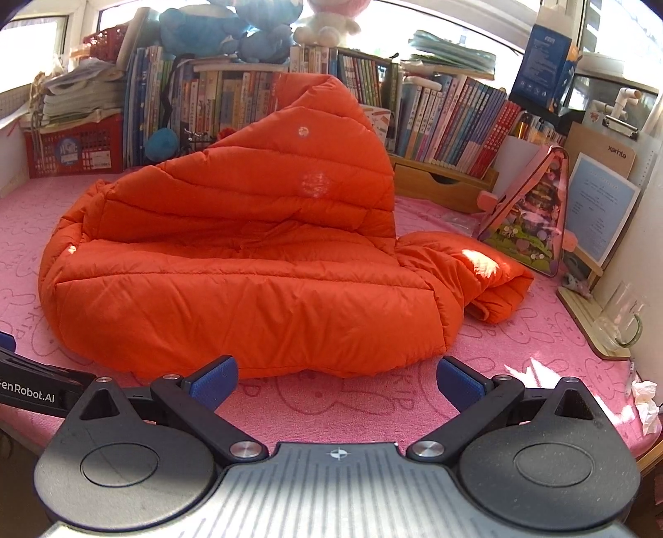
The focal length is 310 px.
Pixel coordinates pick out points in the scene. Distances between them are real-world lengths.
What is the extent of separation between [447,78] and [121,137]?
71.9cm

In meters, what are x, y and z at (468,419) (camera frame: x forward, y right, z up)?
(0.064, 0.031, -0.033)

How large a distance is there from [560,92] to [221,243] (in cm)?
76.8

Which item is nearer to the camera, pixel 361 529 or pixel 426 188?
pixel 361 529

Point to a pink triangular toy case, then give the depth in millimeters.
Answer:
[530, 219], 495 millimeters

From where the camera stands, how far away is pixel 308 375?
26.2cm

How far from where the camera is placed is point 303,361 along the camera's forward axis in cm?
23.1

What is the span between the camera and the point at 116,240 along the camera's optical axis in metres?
0.273

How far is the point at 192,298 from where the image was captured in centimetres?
20.4

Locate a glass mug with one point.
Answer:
(621, 318)

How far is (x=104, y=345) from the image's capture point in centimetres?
17.9

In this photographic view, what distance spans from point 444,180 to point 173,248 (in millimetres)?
573

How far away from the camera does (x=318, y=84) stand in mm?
282

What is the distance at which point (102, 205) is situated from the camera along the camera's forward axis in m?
0.258

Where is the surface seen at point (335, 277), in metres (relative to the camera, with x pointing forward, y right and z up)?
(0.259, -0.004, 0.003)

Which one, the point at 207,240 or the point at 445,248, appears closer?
the point at 207,240

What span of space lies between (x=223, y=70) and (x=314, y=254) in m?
0.499

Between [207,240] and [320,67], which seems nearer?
[207,240]

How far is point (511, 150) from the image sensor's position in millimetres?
571

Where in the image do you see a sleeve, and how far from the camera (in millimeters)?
(476, 273), 348 millimeters
